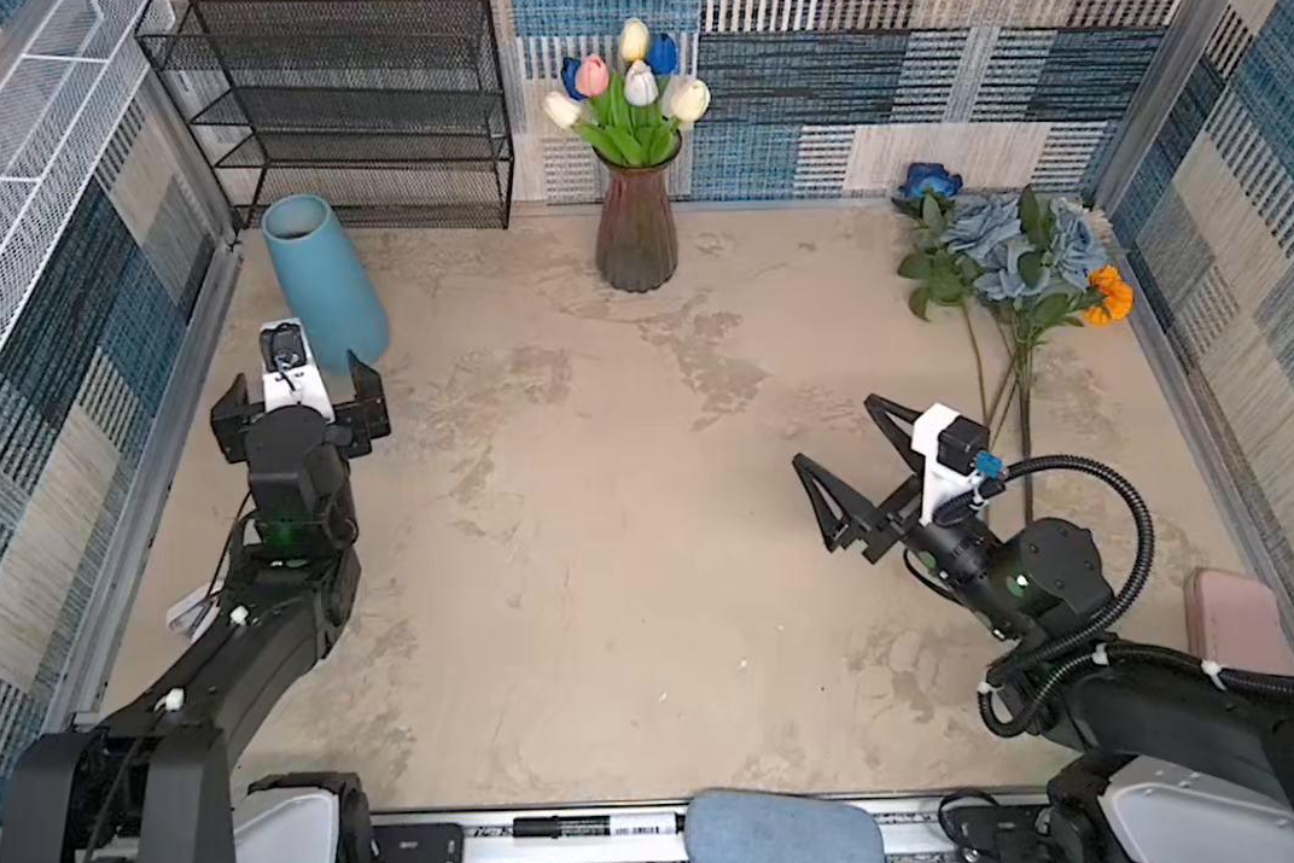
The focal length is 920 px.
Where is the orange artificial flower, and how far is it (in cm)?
(1115, 301), 109.8 cm
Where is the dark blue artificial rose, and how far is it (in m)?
(924, 179), 1.210 m
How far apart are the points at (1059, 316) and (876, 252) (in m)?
0.23
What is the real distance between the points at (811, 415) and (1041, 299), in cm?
30.2
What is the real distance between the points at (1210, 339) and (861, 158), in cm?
46.7
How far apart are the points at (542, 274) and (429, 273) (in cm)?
14.5
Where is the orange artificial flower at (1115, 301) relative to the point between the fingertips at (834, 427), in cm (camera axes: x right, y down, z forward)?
40.7, -10.7, 31.5
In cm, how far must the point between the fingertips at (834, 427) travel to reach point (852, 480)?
7.1
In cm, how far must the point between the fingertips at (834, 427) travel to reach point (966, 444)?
14.4
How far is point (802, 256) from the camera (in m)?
1.19
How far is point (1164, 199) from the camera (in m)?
1.17
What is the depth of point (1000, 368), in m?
1.07
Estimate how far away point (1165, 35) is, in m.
1.10
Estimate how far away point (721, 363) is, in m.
1.09
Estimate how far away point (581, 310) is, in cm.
112.9
